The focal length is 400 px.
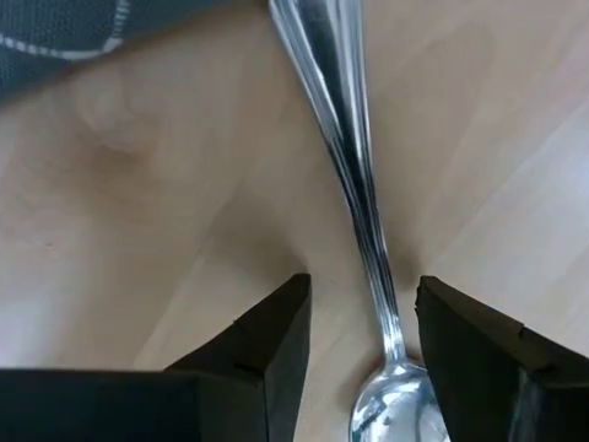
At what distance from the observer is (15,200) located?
8.8 centimetres

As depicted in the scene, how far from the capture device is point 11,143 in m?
0.085

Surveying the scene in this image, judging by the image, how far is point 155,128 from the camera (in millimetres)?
86

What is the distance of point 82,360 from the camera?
107mm

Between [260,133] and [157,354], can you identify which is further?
[157,354]

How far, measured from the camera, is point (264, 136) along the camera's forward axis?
87mm

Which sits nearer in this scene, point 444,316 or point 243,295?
point 444,316

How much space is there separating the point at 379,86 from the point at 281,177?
0.096 ft

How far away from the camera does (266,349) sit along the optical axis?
0.214 ft

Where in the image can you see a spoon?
[371, 233]

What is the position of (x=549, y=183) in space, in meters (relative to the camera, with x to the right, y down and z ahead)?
(0.063, -0.009, 0.094)

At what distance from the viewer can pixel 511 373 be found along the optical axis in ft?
0.186

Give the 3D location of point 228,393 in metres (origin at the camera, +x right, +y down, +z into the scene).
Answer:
(-0.007, 0.019, 0.043)

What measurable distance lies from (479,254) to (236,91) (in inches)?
2.86

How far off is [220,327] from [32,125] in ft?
0.205

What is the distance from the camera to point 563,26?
8.1cm

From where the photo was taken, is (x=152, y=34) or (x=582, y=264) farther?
(x=582, y=264)

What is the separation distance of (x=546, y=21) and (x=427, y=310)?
6.7 cm
